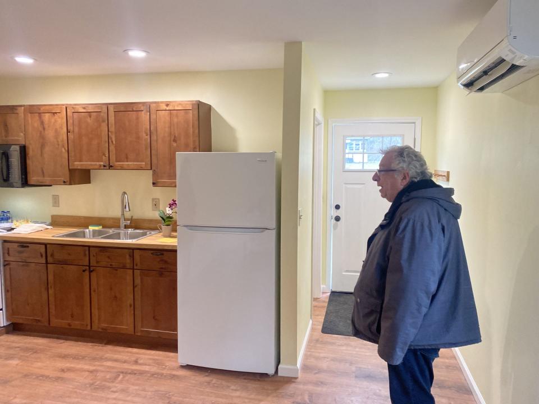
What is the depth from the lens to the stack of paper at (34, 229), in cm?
364.6
